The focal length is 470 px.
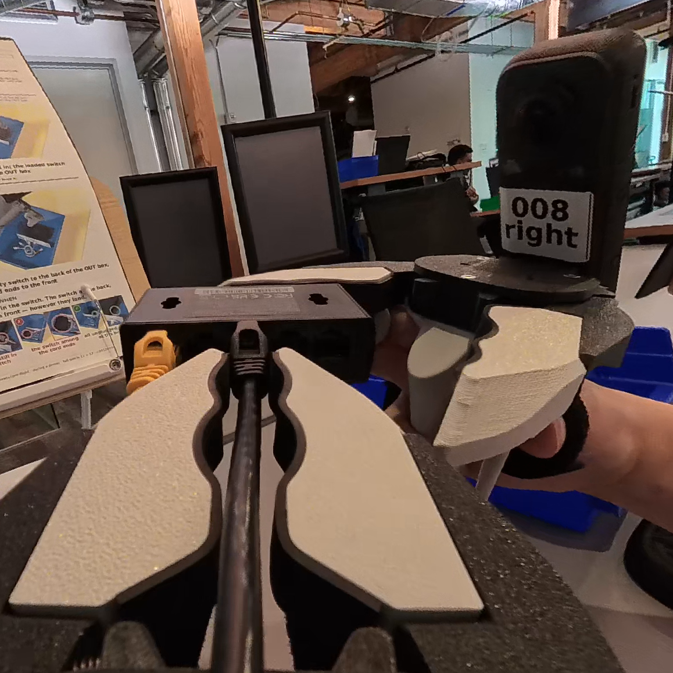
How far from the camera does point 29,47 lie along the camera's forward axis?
3.381 metres

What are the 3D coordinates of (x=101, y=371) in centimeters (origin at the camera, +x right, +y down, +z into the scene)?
(-23.9, 3.7, 43.2)

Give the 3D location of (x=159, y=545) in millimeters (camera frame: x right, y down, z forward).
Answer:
(-27, 32, 64)

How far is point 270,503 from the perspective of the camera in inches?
16.62

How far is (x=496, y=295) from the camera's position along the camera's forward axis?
0.630ft

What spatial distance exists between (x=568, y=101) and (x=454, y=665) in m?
0.192

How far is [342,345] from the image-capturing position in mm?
160

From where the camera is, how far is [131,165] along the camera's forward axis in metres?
4.037

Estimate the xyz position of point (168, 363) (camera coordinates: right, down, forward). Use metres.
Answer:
(-0.050, 0.009, 0.130)

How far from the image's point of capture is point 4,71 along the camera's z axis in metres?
0.513

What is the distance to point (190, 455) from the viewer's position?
0.083 m

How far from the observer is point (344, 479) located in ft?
0.275

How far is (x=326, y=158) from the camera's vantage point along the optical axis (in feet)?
3.627
